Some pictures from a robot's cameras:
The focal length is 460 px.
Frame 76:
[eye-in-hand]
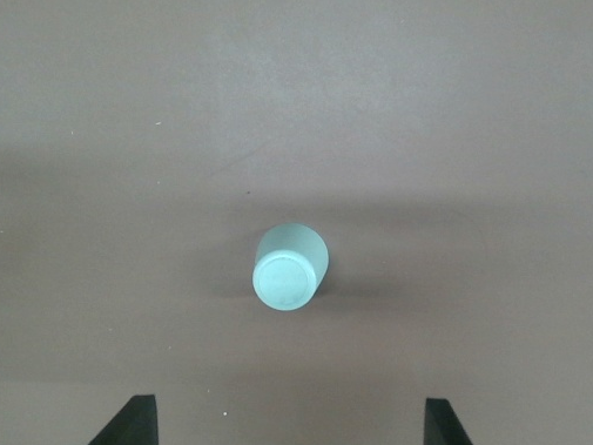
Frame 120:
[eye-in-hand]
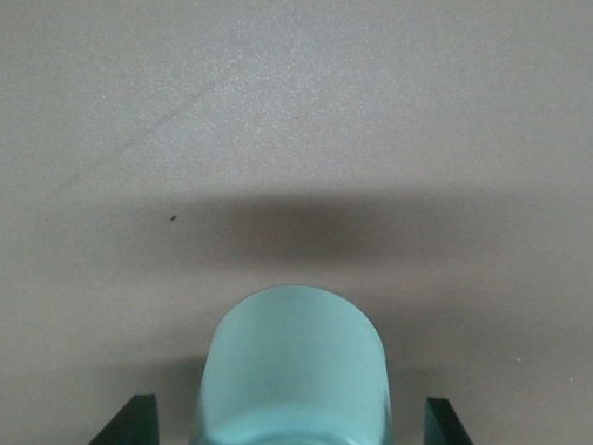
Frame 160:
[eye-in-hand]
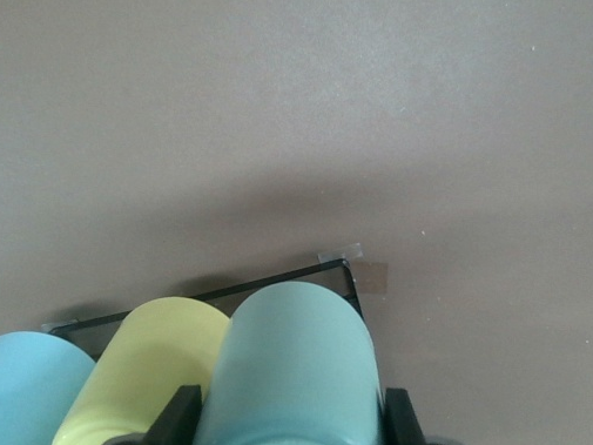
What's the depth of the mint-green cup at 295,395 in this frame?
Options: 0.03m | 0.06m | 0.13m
0.13m
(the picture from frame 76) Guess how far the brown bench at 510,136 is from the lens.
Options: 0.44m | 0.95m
0.44m
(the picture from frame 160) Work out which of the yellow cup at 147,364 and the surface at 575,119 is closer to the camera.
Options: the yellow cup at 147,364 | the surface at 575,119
the yellow cup at 147,364
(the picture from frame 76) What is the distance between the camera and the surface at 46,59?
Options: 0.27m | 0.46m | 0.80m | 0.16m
0.46m
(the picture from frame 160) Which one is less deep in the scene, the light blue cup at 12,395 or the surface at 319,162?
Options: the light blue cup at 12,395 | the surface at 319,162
the light blue cup at 12,395
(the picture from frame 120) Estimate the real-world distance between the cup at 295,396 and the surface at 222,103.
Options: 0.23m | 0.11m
0.11m
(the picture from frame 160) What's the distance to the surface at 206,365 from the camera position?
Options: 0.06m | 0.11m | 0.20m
0.20m
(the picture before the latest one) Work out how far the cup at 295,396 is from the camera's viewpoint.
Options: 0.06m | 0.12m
0.12m
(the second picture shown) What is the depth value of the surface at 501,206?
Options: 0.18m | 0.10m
0.18m
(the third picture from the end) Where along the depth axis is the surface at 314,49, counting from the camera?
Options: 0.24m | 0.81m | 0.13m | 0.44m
0.44m
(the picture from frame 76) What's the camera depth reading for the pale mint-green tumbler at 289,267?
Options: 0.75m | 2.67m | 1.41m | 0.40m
0.40m
